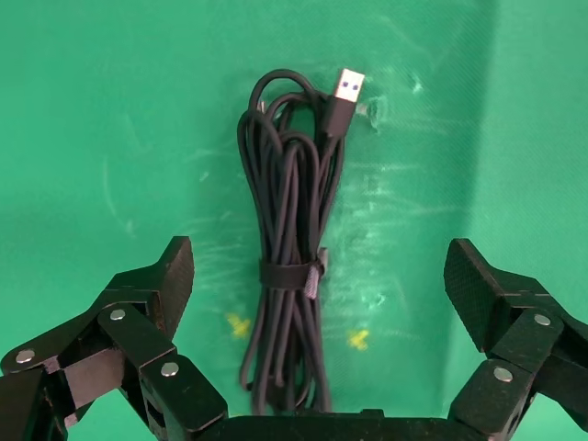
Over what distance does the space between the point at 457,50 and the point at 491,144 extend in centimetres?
5.0

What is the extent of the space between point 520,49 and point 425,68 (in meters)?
0.045

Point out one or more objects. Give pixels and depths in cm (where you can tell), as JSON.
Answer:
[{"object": "data cable", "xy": [293, 267]}, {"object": "silver USB plug", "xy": [348, 84], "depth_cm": 19.1}]

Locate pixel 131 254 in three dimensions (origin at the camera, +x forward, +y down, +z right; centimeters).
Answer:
(23.5, 2.0, -9.5)

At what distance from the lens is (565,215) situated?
205 mm

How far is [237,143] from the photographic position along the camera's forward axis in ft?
0.659

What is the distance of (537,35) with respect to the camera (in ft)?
0.624

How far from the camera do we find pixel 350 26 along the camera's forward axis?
198mm

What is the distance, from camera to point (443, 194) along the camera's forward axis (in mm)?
210

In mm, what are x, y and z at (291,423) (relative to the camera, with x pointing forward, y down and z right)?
(70, 36, 0)

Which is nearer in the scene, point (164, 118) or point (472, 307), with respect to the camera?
point (472, 307)

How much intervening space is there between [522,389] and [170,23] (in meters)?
0.216

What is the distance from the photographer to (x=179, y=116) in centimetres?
21.6

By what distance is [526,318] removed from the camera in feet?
0.338

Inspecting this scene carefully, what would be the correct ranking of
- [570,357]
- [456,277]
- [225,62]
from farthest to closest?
[225,62] → [456,277] → [570,357]

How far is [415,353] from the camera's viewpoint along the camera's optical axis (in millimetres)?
228

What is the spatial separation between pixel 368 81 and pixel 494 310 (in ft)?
0.428

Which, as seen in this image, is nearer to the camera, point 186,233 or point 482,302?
point 482,302
